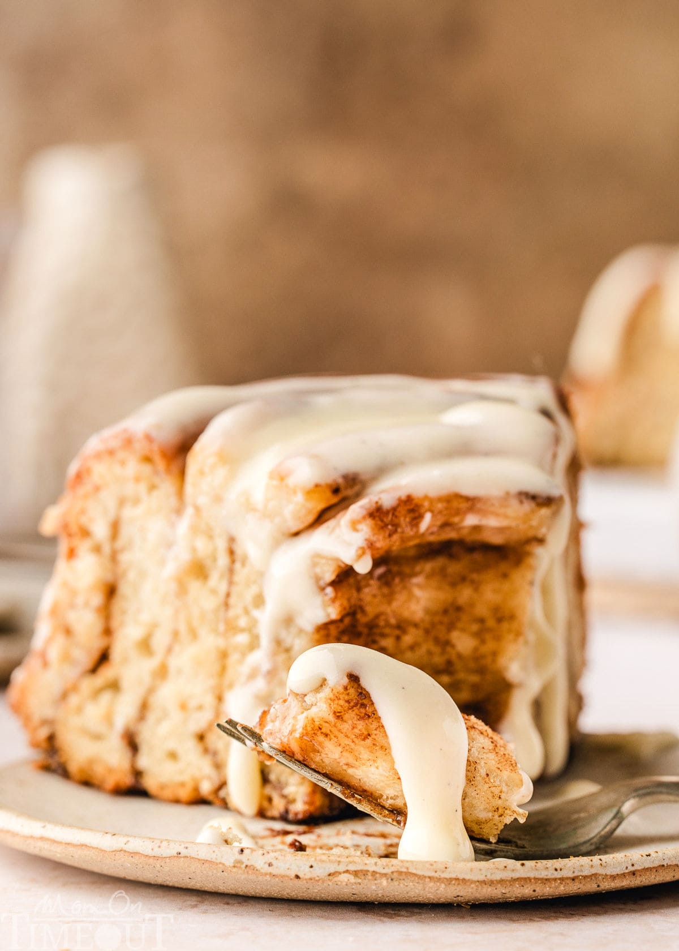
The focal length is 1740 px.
Not the length, the width: how wide is the icing drip at pixel [409, 741] in m? Leave out the unit.
Answer:
0.012
Confirm or deny: the white icing drizzle at pixel [386, 469] is wider than 0.12 m.
Answer:
Nope.
Planning a pinch grasp on the cinnamon roll cake slice at pixel [306, 572]: how wide is it in m? Leave out the unit.
Answer:
0.106
